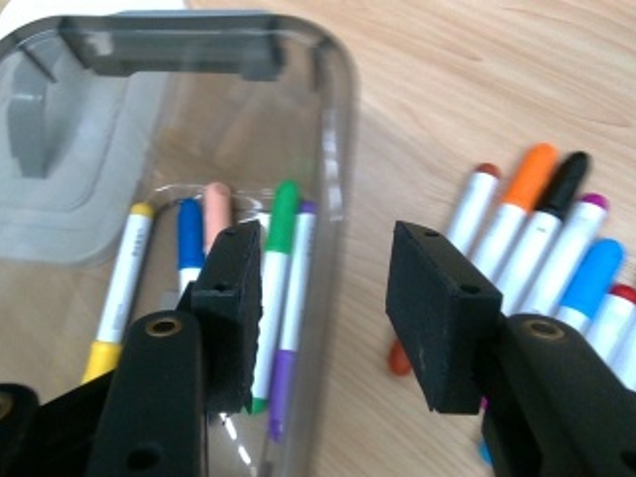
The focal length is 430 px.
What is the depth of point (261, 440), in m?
0.24
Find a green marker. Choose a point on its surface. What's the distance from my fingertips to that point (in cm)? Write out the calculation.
Where the fingertips would meet: at (317, 263), depth: about 11.2 cm
Green marker: at (285, 203), depth: about 26.0 cm
Forward = object depth - fingertip depth = 26.0 - 11.2 = 14.8 cm
Right of the fingertips: about -0.8 cm
Down from the fingertips: about -2.7 cm
Distance = sqrt(forward^2 + right^2 + down^2) = sqrt(14.8^2 + (-0.8)^2 + (-2.7)^2) = 15.1 cm
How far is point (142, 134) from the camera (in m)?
0.31
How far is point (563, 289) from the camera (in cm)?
22.9
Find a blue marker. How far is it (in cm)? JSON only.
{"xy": [599, 269], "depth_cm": 22.7}
